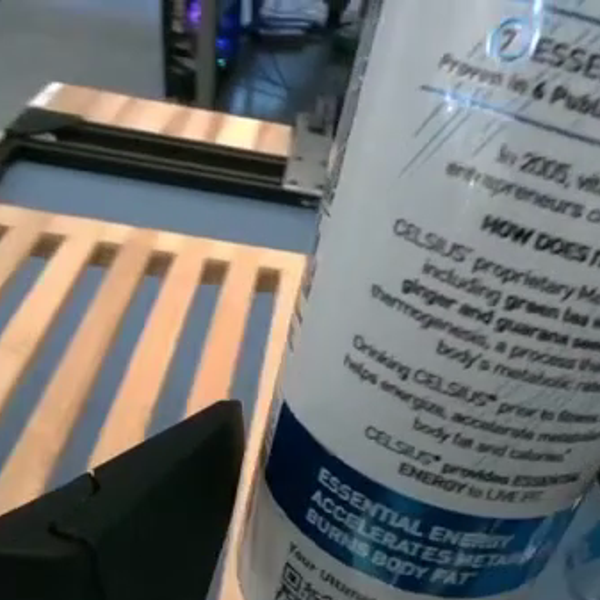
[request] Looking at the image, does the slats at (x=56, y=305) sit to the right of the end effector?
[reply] No.
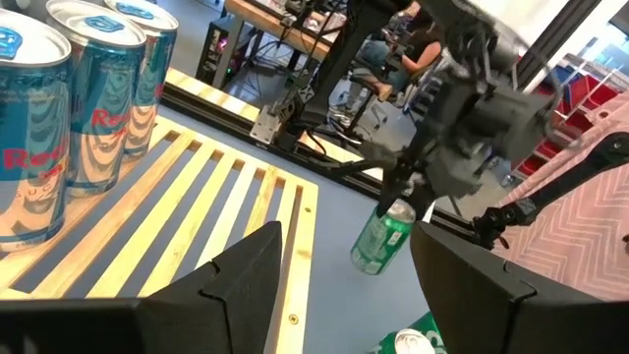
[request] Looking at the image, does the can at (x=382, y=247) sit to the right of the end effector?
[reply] Yes.
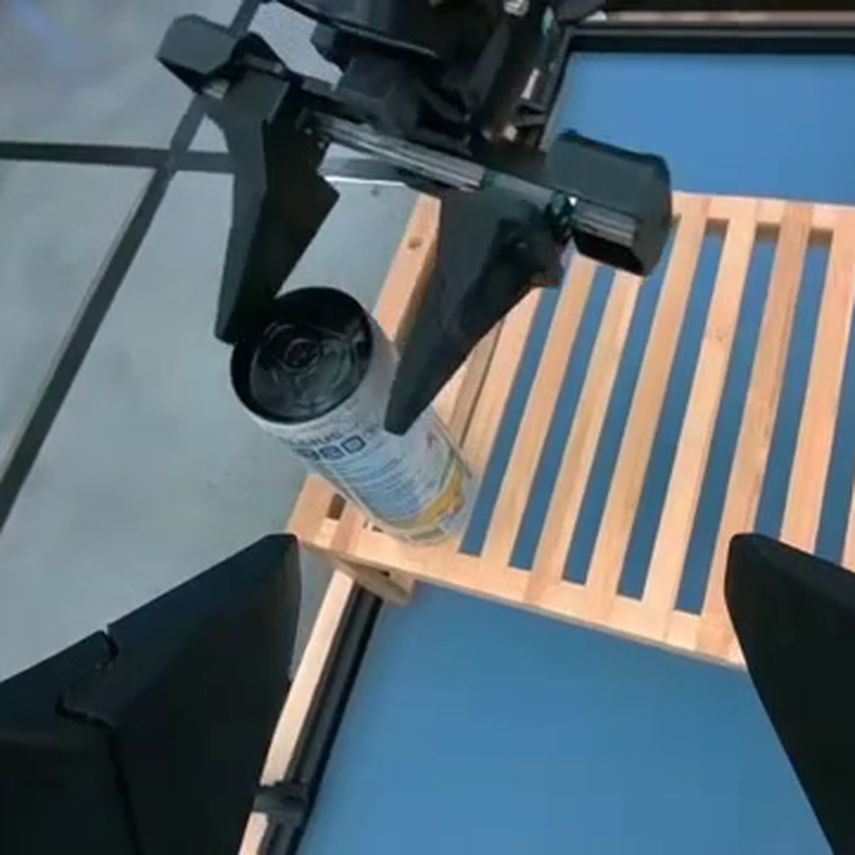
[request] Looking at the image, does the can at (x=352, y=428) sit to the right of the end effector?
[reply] No.
